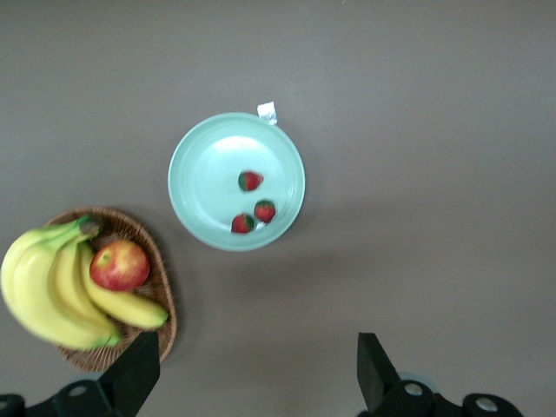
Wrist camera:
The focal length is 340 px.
* **the pale mint-green round plate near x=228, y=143 vertical alignment error from the tool axis, hand camera:** Up: 0.133 meters
* **the pale mint-green round plate lateral side vs the fingertips:** Left
* **gripper-frame vertical shift to the strawberry near x=265, y=210:** Up: 0.036 meters
* **offset from gripper axis to the wicker basket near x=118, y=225:** Left: 0.236 meters; up: 0.012 meters
* **the pale mint-green round plate approach depth from the gripper tips:** 0.345 meters
* **required lateral move for the red-yellow apple:** Left
* **TCP approach offset of the wicker basket:** 0.345 meters
